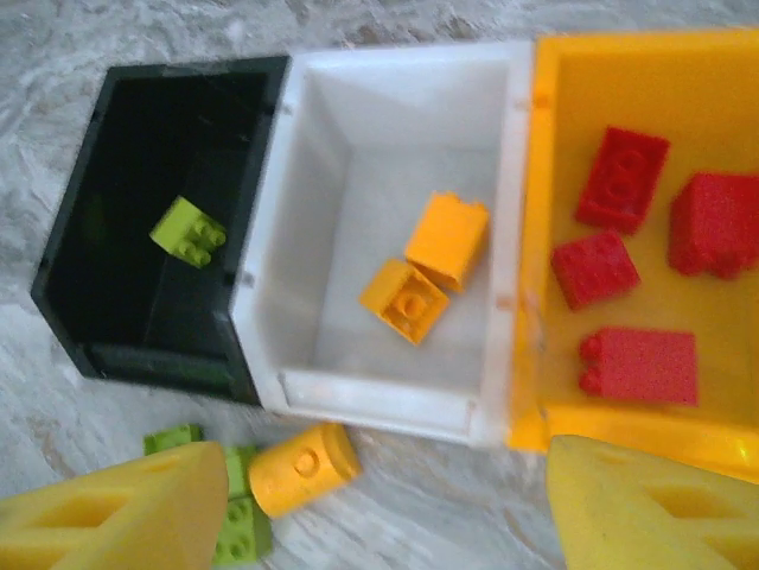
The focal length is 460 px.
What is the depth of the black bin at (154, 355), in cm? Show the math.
Physical size ≈ 18.0 cm
Edges: (142, 384), (169, 67)
Apparent size = √((169 − 142)² + (384 − 67)²) = 318 px
Depth = focal length × physical size ÷ apparent size = 460 × 18.0 ÷ 318 = 26.0 cm
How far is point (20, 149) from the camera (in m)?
0.389
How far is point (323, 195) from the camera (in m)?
0.264
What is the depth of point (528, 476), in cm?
23.0
